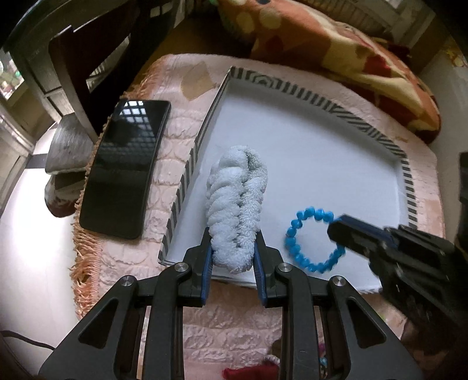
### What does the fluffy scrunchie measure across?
1.4 in

